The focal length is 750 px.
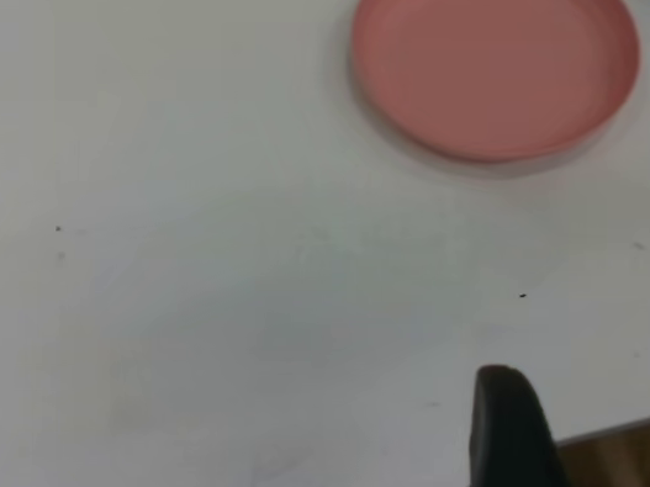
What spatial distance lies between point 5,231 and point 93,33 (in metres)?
0.151

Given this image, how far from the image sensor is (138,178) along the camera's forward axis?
1.492 ft

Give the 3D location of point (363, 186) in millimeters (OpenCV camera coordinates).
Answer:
(23, -35, 462)

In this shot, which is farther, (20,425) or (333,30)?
(333,30)

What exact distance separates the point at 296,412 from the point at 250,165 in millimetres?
155

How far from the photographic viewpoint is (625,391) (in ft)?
1.325

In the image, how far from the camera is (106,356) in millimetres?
405

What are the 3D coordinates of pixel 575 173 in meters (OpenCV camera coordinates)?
(0.157, -0.044, 0.473)

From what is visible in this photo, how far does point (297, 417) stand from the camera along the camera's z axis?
0.394 metres

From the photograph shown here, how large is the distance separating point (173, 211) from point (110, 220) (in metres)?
0.036

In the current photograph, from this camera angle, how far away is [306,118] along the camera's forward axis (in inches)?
18.97

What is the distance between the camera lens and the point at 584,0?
0.508 meters

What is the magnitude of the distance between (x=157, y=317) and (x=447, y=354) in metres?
0.160

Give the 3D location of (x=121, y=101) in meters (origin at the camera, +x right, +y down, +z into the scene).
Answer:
(-0.127, -0.089, 0.479)

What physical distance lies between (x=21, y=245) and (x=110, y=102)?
0.352 ft

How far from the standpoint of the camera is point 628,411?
39.8cm

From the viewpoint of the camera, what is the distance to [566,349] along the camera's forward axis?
1.363ft

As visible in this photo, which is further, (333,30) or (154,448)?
(333,30)

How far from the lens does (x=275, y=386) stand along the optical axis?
40.1cm

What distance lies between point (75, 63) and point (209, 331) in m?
0.204
